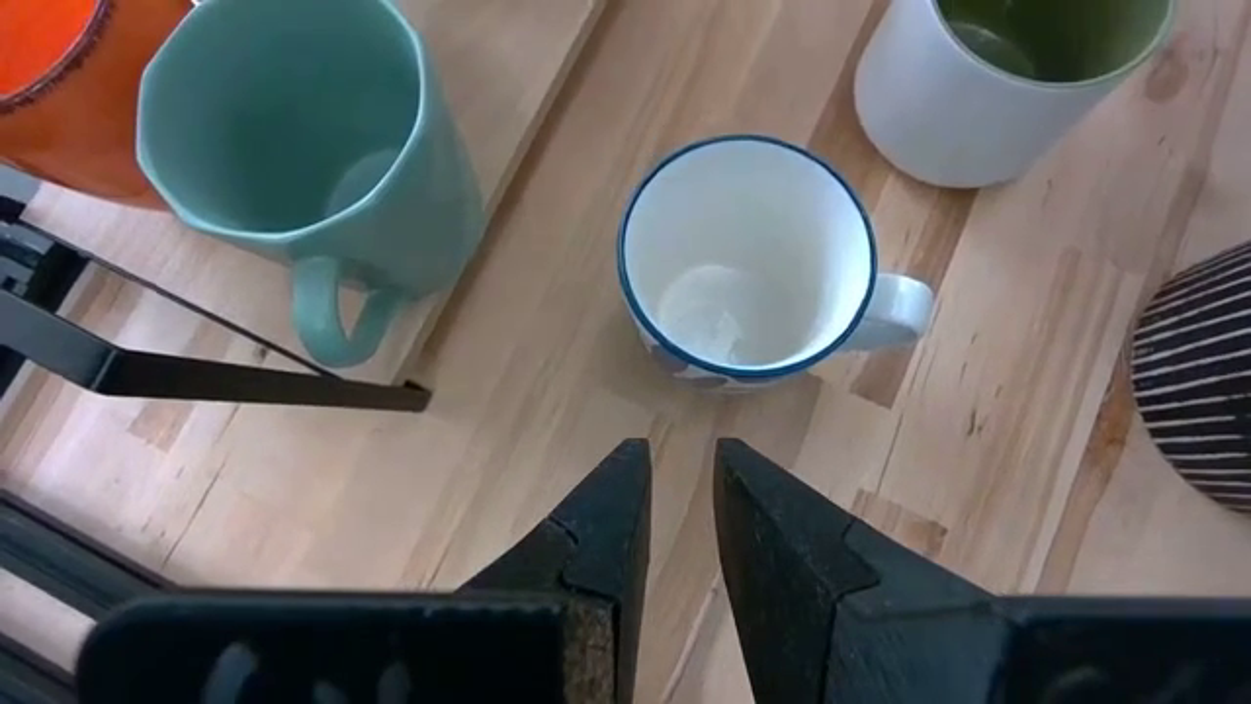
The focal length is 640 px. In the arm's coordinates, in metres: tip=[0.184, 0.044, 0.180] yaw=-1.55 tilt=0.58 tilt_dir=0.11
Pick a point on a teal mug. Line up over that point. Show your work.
Teal mug: at (294, 145)
Going straight down, the gripper lands at: (675, 492)
Offset right in the image ~ -0.144 m
Offset up in the image ~ 0.128 m
Image right, in the arm's axes = (cos(yaw), sin(yaw)) = (cos(-1.55), sin(-1.55)) = (0.021, -1.000)
Image up, in the arm's axes = (-sin(yaw), cos(yaw)) = (1.000, 0.021)
Move = offset right * image right + offset up * image up = -0.144 * (0.021, -1.000) + 0.128 * (1.000, 0.021) = (0.125, 0.147) m
New position = tip + move = (0.184, 0.044) + (0.125, 0.147) = (0.309, 0.191) m
Length of the move = sqrt(0.125**2 + 0.147**2) = 0.193 m
Lined up before moving (within 0.02 m)? 0.193 >= 0.02, so no
